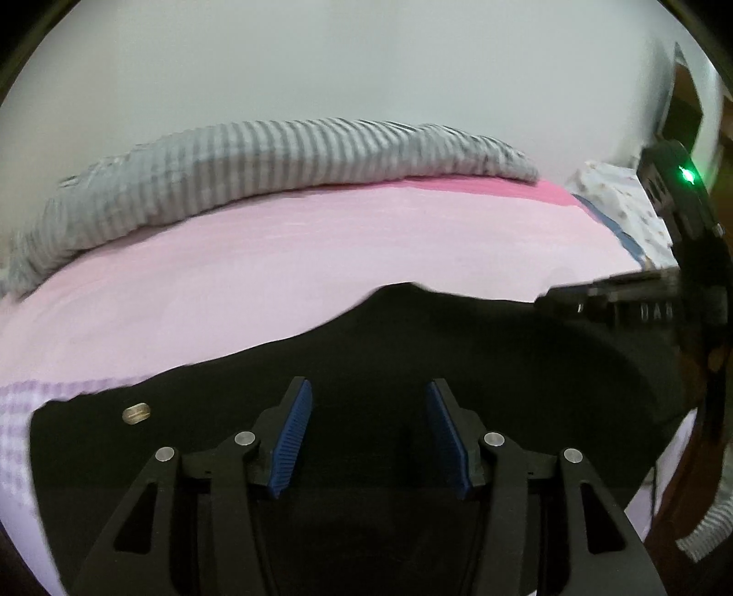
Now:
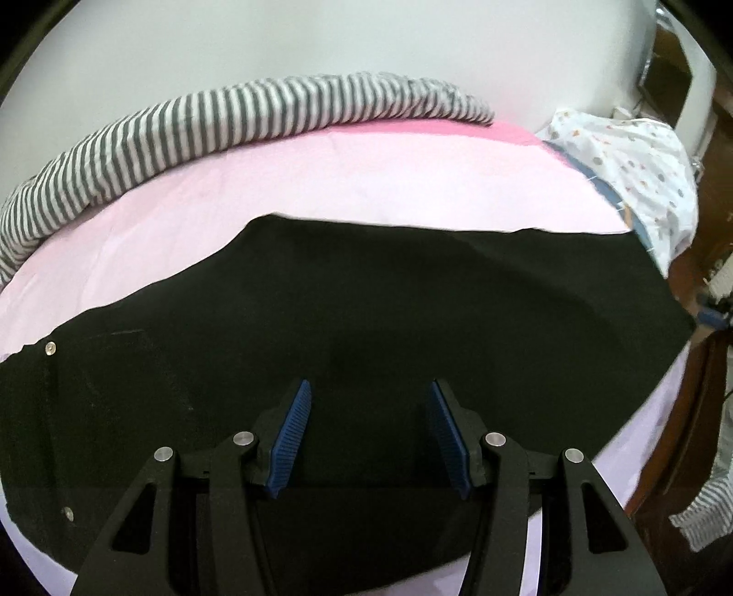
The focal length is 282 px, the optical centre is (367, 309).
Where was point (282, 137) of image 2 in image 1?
[361, 185]
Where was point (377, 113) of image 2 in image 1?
[446, 170]
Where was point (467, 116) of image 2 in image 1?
[518, 175]
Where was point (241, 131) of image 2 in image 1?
[325, 173]
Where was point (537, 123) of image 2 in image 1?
[567, 174]
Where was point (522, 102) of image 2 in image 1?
[557, 156]
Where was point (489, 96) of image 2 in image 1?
[529, 152]
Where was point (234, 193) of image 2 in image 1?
[333, 244]
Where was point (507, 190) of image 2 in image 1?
[564, 257]
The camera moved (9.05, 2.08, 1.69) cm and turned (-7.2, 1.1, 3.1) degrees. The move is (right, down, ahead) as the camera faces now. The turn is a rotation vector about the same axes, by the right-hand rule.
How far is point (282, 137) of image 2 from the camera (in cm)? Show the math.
Match in image 1: (361, 185)
Lens distortion: too large to triangulate
Estimated depth ≈ 32.2 cm
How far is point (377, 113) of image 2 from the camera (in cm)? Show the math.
Match in image 1: (446, 170)
Lens distortion: too large to triangulate
Estimated depth ≈ 35.8 cm
